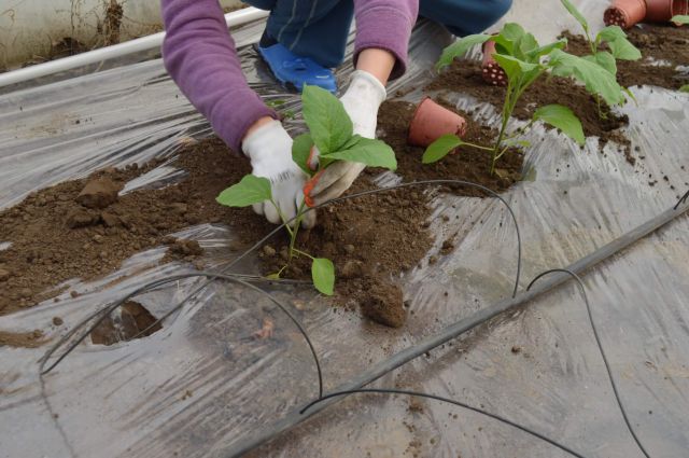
[request] How far away does the white gardening glove at x=364, y=126 sit from the point where this was shot? A rough figure will do.
[reply] 125 centimeters
[request] is the clay pot at x=433, y=123 closer than 70 centimeters to the camera
[reply] no
[request] Is the green seedling at x=331, y=151 set back farther from the camera than the surface at x=42, y=210?
[reply] no
[request] I'm trying to figure out if the surface at x=215, y=376 or the surface at x=11, y=42 is closer to the camera. Which?
[reply] the surface at x=215, y=376
[request] Report the point-to-point distance between the clay pot at x=433, y=123 and the green seedling at x=331, y=151. A rough figure will do.
[reply] 36 centimeters
